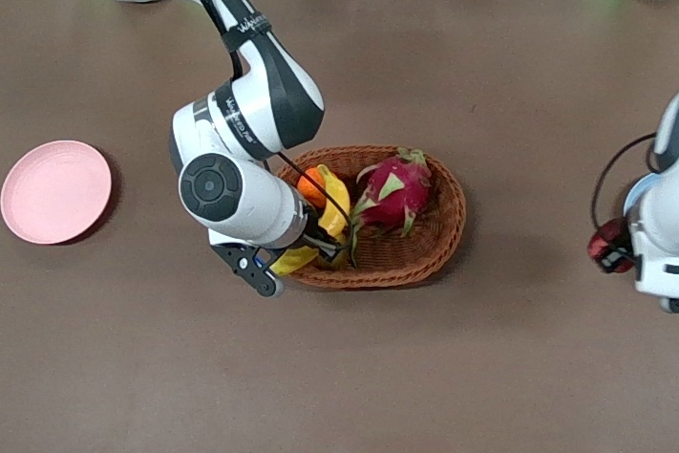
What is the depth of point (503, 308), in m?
1.071
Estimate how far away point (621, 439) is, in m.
0.988
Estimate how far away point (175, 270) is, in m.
1.096
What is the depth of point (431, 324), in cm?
106.2
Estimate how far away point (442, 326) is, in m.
1.057
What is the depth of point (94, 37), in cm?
126.9
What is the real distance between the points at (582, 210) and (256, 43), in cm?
68.3
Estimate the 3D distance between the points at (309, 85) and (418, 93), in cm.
52.9
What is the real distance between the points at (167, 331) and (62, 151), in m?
0.402
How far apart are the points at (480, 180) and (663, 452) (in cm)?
52.7
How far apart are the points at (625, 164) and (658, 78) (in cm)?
19.9
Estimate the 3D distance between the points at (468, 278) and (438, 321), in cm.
9.1
